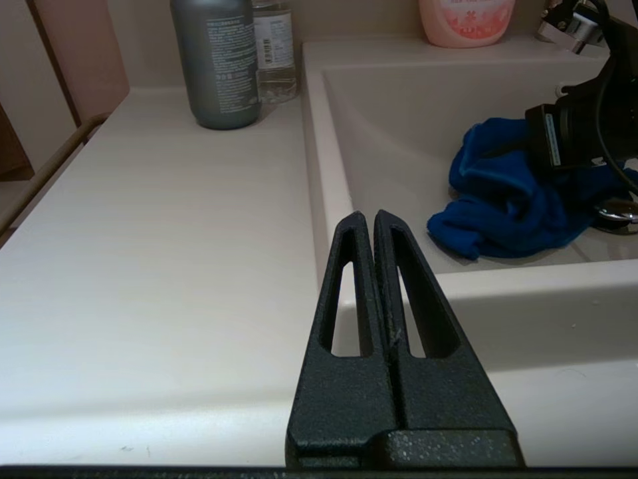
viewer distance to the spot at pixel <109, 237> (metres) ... 0.327
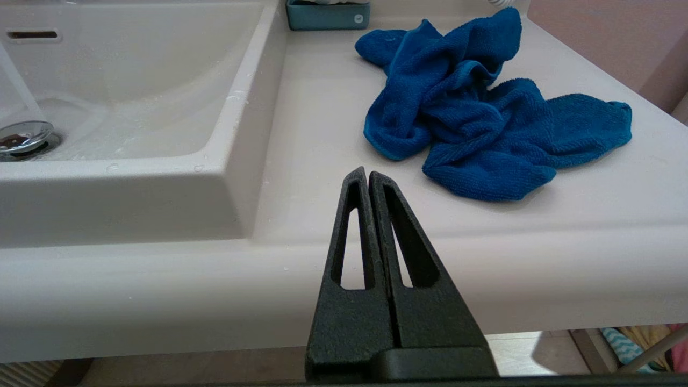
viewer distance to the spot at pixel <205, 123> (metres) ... 0.388
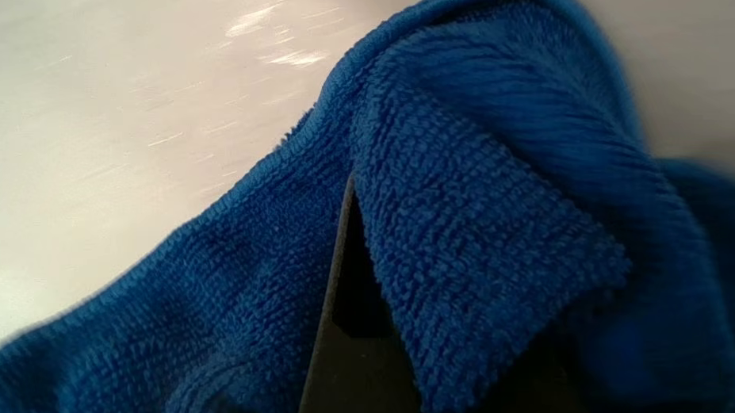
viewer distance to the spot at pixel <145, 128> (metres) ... 0.167
